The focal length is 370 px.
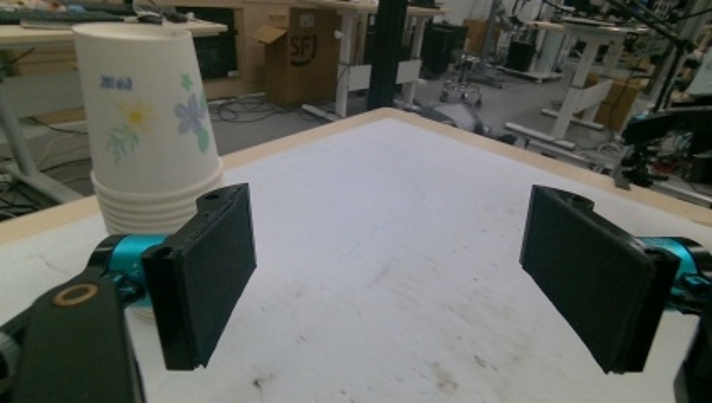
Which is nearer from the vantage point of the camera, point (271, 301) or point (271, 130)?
point (271, 301)

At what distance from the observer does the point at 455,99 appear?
3236 millimetres

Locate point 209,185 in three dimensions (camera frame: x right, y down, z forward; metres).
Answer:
(-0.089, -0.009, 0.220)

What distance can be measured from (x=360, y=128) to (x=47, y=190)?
54.68 inches

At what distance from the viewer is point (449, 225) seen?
384 millimetres

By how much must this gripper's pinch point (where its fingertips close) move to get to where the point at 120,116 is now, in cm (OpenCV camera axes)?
(-12.6, -4.9, 6.5)

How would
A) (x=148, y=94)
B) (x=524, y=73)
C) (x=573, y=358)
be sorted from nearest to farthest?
(x=148, y=94) → (x=573, y=358) → (x=524, y=73)

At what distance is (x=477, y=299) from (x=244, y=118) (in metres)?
2.331

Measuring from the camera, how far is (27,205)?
1355 mm

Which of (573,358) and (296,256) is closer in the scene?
(573,358)

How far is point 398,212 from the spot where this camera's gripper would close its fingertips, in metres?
0.287

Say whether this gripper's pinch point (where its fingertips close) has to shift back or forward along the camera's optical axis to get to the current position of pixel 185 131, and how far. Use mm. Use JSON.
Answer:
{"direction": "forward", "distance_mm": 83}

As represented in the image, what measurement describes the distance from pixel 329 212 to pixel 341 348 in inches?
6.55

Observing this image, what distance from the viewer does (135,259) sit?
0.247 feet

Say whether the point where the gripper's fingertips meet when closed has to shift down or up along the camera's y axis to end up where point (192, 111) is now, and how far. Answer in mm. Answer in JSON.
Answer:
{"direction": "up", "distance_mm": 56}

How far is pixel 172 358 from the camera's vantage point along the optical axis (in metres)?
0.071

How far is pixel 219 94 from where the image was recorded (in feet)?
8.817

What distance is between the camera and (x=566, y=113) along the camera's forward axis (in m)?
2.382

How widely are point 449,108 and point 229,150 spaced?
48.86 inches

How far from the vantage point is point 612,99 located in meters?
2.840

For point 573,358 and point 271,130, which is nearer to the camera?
point 573,358

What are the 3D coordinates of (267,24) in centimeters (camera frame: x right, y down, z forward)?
(-66.0, -132.2, 271.0)

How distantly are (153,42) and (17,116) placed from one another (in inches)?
66.20

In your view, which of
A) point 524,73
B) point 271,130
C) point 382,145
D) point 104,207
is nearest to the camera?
point 104,207

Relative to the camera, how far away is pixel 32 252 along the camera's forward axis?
0.292 meters

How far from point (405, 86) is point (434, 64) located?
4.584 feet

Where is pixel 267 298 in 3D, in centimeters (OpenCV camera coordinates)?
(-6.7, 7.4, 27.7)
